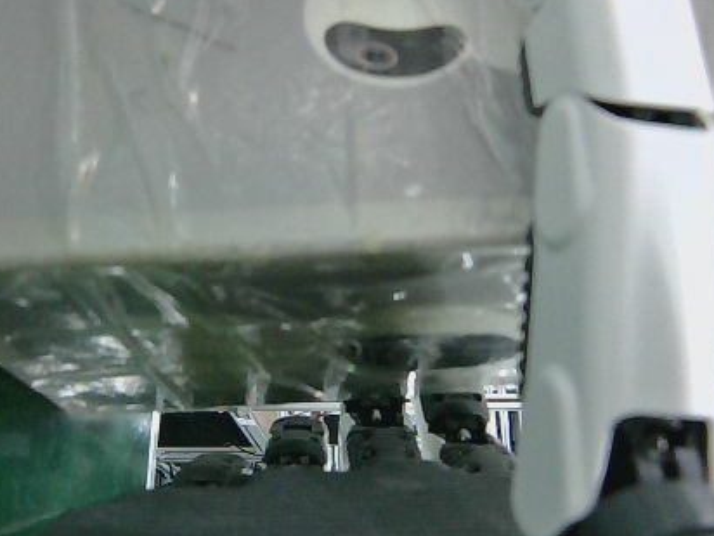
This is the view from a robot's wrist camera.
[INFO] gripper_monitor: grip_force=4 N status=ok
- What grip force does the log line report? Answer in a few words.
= 4 N
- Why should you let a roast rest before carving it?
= Resting helps the meat keep its juices when it is cut.
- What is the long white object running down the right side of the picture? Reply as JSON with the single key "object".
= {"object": "robot finger"}
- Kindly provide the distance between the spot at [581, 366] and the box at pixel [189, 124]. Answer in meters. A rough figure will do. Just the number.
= 0.06
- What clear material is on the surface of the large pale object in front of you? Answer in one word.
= Plastic
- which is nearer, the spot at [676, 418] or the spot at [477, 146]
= spot at [676, 418]
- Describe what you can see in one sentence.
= A close-up shows a large, pale, shiny-wrapped object beside white and dark parts of a robot hand, with a green surface at the lower left.
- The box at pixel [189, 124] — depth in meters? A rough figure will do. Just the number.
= 0.10
